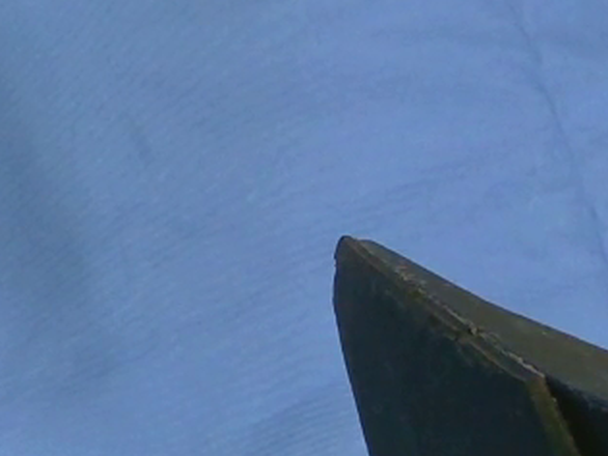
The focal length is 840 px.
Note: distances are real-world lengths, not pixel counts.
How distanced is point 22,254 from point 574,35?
0.24m

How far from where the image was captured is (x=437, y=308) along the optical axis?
11.6cm

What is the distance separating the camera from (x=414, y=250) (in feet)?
1.08

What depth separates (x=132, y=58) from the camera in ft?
0.93

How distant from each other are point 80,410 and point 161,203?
7.5 centimetres

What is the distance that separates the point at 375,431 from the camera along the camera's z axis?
13.9cm

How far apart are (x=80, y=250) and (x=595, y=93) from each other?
218 mm

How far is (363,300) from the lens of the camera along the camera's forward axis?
142 mm

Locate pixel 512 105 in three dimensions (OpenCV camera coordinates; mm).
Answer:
(78, -48, 348)

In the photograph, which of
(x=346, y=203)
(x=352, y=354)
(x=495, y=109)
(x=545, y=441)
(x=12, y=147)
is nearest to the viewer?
(x=545, y=441)

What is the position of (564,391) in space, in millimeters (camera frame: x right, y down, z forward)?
(24, 15, 89)

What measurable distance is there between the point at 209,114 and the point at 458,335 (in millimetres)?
201

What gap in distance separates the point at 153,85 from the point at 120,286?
2.78 inches

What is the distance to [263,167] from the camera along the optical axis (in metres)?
0.30

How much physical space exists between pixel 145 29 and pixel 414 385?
0.20 meters

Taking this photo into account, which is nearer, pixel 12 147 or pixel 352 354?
pixel 352 354

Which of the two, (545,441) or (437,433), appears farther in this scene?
(437,433)

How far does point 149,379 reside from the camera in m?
0.28

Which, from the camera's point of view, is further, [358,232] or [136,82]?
[358,232]

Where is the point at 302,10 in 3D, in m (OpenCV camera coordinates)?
(-0.001, -0.080, 0.311)

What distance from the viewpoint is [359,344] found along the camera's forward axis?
14.5cm

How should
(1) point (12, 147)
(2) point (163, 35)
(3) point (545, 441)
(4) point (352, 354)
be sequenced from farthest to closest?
(2) point (163, 35) → (1) point (12, 147) → (4) point (352, 354) → (3) point (545, 441)

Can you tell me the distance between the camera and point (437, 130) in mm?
334
